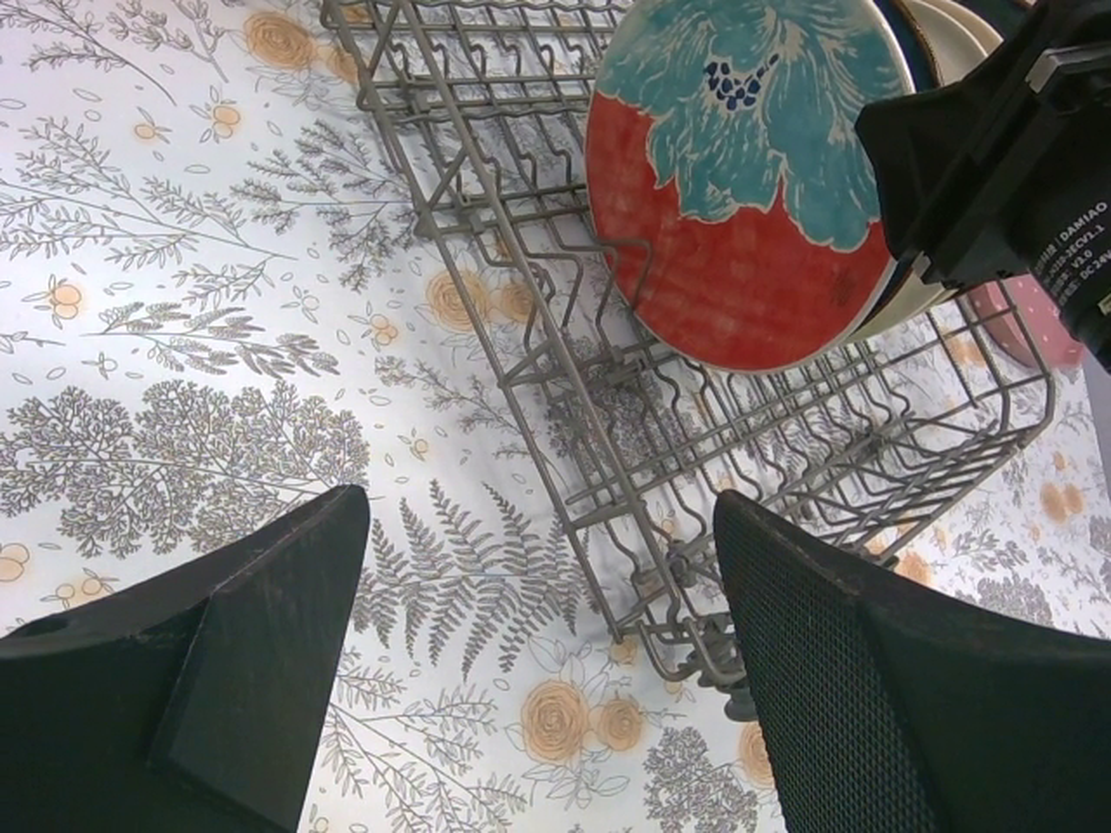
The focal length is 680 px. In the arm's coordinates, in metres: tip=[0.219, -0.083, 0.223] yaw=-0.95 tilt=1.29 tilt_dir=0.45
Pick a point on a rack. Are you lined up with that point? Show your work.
Rack: pixel (573, 436)
Spot straight below the gripper: (320, 596)
Error right in the picture ≈ 0.135 m
Error up in the picture ≈ 0.101 m
Picture right, in the arm's axes = (cos(yaw), sin(yaw)) = (cos(-0.95), sin(-0.95)) = (0.582, -0.813)
Picture up, in the arm's axes = (-sin(yaw), cos(yaw)) = (0.813, 0.582)
Move = error right × picture right + error up × picture up = 0.135 × (0.582, -0.813) + 0.101 × (0.813, 0.582) = (0.161, -0.051) m
New position = tip + move = (0.219, -0.083) + (0.161, -0.051) = (0.380, -0.134) m
Length of the move = √(0.161² + (-0.051)²) = 0.169 m
Lined up (within 0.02 m)? 0.169 ≥ 0.02, so no
